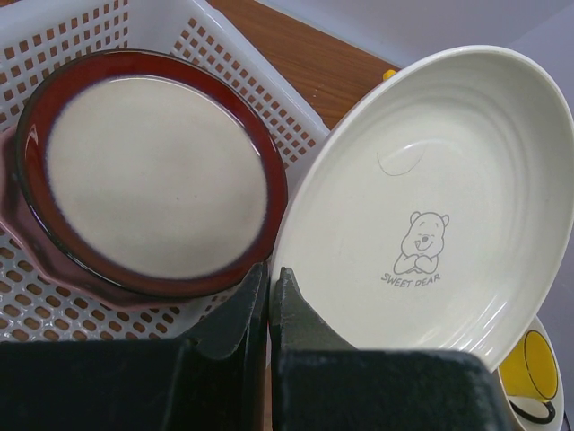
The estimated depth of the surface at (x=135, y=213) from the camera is 24.8 cm.
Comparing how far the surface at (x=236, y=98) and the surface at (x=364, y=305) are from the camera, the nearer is the surface at (x=364, y=305).
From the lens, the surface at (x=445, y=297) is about 21.5 cm away.
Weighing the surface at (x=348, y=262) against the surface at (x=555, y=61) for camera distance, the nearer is the surface at (x=348, y=262).
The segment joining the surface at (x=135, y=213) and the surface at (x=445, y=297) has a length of 21.5 cm.
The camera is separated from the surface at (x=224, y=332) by 8.1 cm.
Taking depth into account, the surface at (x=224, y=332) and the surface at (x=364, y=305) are 12.0 cm apart.
